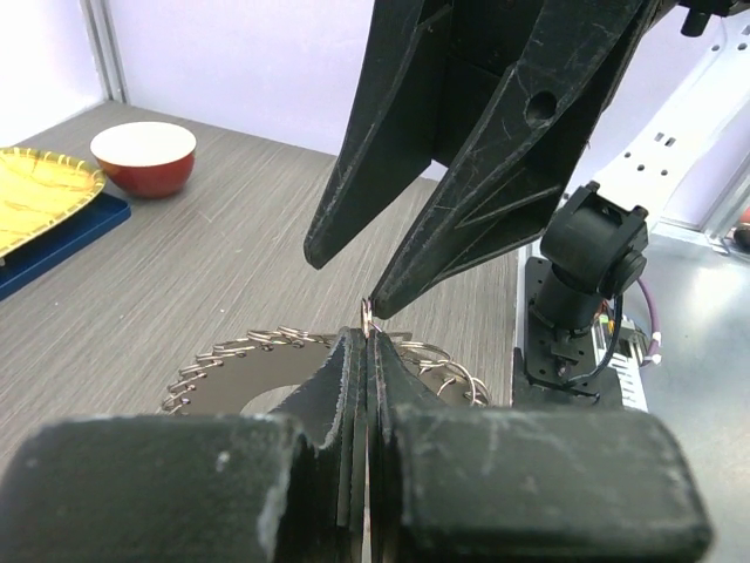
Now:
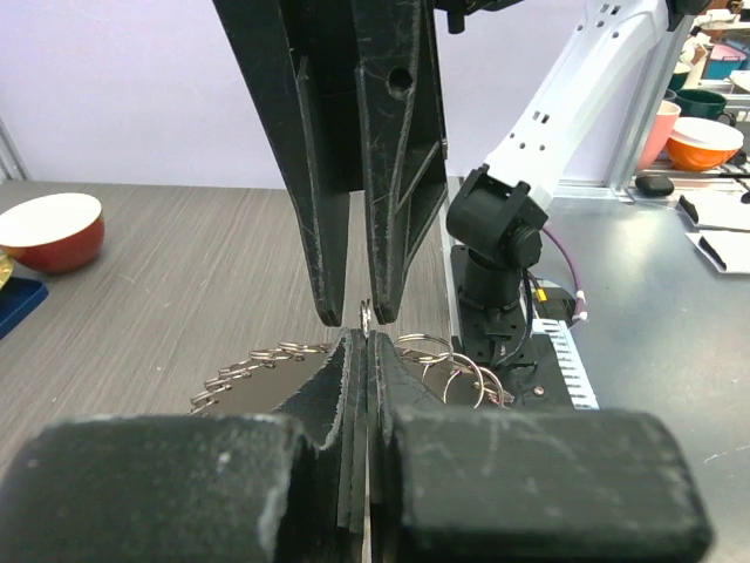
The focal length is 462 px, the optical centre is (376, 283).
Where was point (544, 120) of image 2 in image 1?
[668, 143]
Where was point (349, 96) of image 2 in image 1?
moved
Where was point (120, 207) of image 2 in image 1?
[208, 147]
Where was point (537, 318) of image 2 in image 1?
[606, 349]
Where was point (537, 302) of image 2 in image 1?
[607, 333]
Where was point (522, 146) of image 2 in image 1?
[640, 168]
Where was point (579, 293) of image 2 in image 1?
[655, 335]
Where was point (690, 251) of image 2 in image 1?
out of view
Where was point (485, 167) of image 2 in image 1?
[595, 185]
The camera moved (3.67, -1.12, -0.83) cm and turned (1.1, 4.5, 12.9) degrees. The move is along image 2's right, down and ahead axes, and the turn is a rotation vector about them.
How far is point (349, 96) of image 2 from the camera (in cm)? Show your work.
Same point in image 1: it moved, so can't triangulate
Depth: about 17.0 cm
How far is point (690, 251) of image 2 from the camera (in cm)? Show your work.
Same point in image 1: out of view, so can't triangulate
Depth: about 60.5 cm
